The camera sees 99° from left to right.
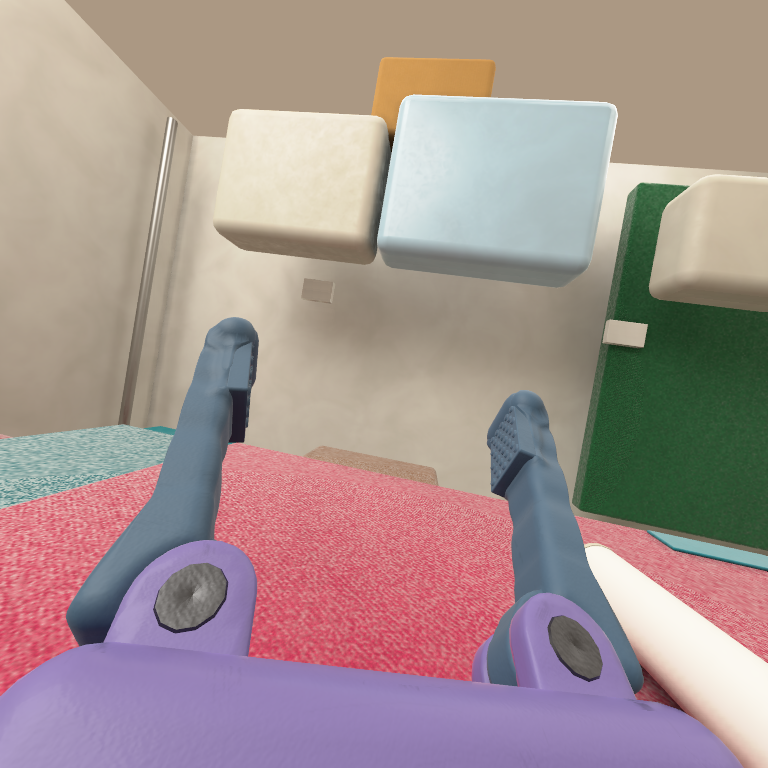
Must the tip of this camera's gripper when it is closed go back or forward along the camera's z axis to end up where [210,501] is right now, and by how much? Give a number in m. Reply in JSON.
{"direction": "back", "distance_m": 0.071}

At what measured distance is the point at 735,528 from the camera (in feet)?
5.313

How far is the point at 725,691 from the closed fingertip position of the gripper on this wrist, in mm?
332

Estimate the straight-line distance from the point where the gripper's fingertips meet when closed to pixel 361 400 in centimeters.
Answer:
206.6

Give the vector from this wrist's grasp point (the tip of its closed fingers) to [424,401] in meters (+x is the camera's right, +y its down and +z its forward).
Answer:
(0.266, 0.115, 1.995)

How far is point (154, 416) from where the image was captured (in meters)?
2.424

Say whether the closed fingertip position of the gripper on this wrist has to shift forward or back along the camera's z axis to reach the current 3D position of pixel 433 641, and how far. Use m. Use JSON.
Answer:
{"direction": "forward", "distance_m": 0.158}

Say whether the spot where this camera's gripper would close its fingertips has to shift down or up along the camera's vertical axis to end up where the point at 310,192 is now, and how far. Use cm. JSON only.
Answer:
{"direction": "up", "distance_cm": 85.4}

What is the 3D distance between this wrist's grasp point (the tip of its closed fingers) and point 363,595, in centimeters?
30.1

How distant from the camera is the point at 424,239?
1374 millimetres

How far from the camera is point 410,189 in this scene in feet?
4.542

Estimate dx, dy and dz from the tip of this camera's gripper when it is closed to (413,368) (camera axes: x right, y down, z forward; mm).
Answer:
(195, -102, 2007)

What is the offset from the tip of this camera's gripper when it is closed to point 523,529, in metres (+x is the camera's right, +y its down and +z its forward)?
(0.039, 0.041, -0.045)

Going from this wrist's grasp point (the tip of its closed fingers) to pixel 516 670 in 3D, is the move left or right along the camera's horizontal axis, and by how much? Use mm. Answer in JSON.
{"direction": "right", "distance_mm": 23}

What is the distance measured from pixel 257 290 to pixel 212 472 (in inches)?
98.35

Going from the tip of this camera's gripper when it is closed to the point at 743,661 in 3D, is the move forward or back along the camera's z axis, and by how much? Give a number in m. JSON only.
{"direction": "forward", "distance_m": 0.100}

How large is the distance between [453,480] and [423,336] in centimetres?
95.4

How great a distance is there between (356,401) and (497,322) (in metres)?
1.049

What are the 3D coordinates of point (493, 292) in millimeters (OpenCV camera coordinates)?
(698, -583, 2073)

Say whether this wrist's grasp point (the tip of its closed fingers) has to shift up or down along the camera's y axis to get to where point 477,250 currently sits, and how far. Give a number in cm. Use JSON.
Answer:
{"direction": "up", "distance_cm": 55.3}
